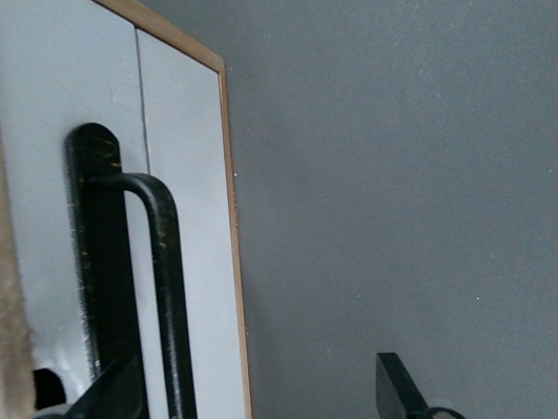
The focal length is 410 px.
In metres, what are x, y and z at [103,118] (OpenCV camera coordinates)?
(-0.074, -0.039, 0.174)

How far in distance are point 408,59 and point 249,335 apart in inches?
9.49

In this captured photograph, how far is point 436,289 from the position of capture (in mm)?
291

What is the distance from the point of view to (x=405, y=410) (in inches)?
4.41

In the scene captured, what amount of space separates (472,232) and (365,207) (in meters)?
0.076

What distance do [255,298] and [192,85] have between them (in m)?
0.168

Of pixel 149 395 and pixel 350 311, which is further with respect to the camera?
pixel 350 311

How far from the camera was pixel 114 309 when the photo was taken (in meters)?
0.168

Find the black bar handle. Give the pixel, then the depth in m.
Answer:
(168,308), 0.158 m

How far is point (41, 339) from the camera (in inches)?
5.37

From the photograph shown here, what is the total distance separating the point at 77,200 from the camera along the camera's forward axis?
6.11 inches

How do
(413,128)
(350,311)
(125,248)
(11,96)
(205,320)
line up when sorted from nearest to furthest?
(11,96) < (125,248) < (205,320) < (413,128) < (350,311)

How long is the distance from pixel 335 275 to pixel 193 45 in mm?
189

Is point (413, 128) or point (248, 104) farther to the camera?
point (248, 104)

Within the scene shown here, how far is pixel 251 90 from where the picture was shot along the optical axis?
0.315 m

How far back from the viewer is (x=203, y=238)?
0.259 m

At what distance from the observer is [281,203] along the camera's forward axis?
0.315 metres

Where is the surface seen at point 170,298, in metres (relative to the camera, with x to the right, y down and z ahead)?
(-0.042, 0.035, 0.159)
